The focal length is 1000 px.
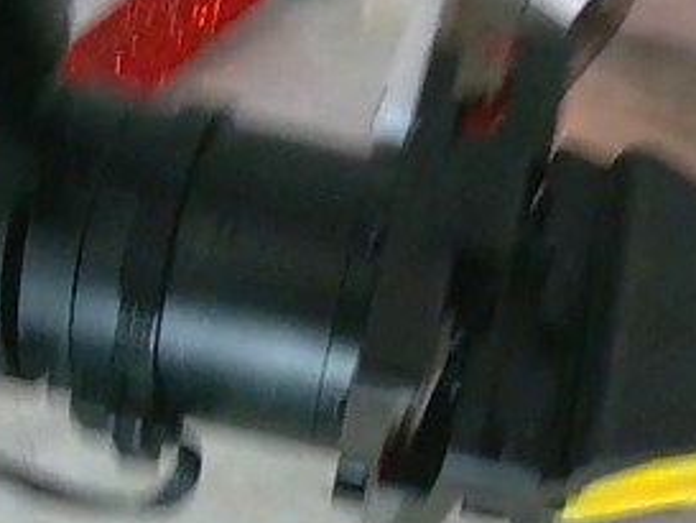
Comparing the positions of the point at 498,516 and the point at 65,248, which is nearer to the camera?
the point at 65,248

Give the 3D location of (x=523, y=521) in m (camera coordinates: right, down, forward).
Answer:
(0.034, 0.050, 0.187)

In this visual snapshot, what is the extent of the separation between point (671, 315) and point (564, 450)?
0.028m

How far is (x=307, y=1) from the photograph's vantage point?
50.3cm

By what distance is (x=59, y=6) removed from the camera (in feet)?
0.496

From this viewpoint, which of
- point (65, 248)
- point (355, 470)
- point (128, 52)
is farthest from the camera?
point (128, 52)

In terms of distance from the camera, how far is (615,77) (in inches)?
9.61

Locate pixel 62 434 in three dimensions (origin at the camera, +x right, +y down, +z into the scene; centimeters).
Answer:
(-10.1, 6.3, 37.1)

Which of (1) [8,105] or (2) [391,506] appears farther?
(2) [391,506]

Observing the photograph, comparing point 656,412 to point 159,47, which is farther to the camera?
point 159,47

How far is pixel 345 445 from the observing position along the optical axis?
15.2 cm

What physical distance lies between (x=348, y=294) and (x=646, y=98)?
0.384 feet

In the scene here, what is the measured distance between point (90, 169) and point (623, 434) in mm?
92

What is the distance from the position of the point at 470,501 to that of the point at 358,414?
0.037 m

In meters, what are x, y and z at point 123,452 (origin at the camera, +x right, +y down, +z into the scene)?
(-0.038, 0.033, 0.178)

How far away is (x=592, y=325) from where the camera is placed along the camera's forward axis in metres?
0.161

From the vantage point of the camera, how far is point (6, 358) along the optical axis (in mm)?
168

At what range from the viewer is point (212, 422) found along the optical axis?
0.567ft

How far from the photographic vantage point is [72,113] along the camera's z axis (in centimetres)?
17.0

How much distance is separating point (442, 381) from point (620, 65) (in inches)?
4.63

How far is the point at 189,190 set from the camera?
0.540 ft

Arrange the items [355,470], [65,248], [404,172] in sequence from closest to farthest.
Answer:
[404,172], [65,248], [355,470]
